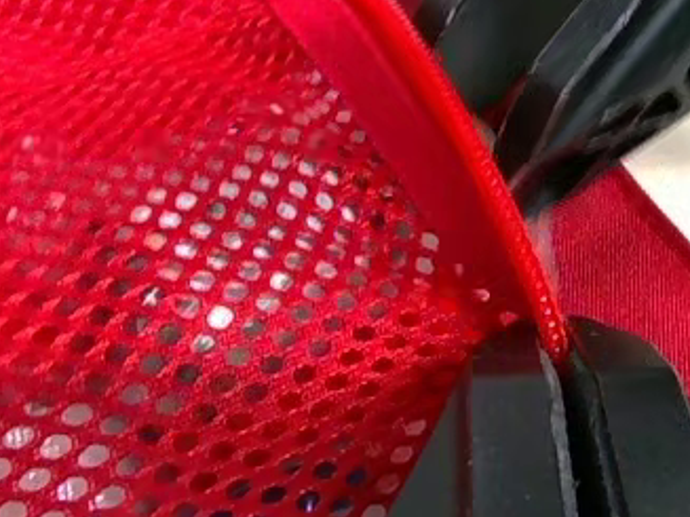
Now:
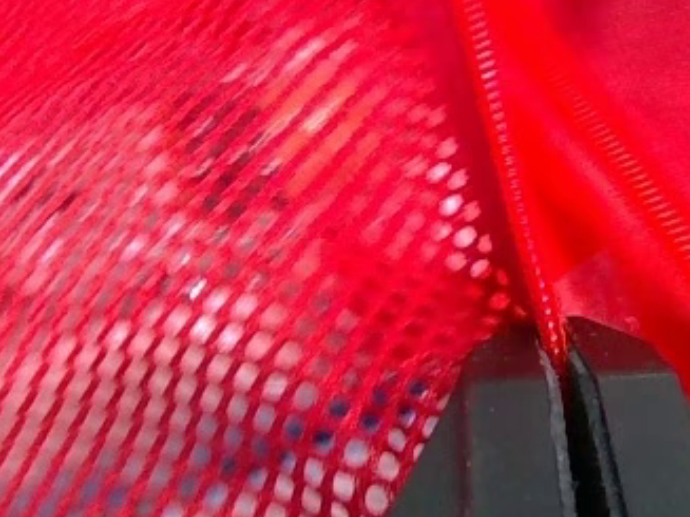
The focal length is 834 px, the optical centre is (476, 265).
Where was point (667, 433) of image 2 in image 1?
on the gripper
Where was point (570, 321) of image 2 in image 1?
on the gripper
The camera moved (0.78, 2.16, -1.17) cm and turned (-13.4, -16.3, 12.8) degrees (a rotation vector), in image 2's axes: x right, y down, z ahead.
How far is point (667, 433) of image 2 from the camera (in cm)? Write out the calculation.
Match in image 1: it moves with the camera, so can't triangulate
Depth by eye ≈ 7.0 cm
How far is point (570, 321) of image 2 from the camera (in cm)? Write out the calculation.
Match in image 1: it moves with the camera, so can't triangulate
Depth by eye ≈ 8.9 cm
